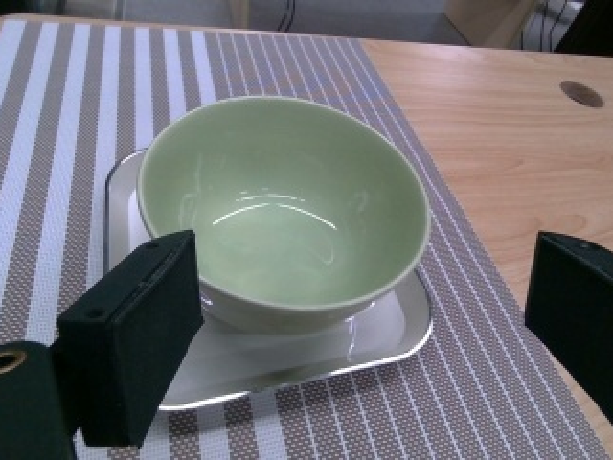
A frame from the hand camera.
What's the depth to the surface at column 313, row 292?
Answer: Approx. 21.2 centimeters
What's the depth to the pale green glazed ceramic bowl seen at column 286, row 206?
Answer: Approx. 23.4 centimeters
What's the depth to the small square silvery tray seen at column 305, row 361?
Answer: Approx. 19.7 centimeters
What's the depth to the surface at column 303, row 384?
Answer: Approx. 19.2 centimeters
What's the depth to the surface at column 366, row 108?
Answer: Approx. 34.0 centimeters
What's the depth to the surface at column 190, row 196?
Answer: Approx. 20.5 centimeters
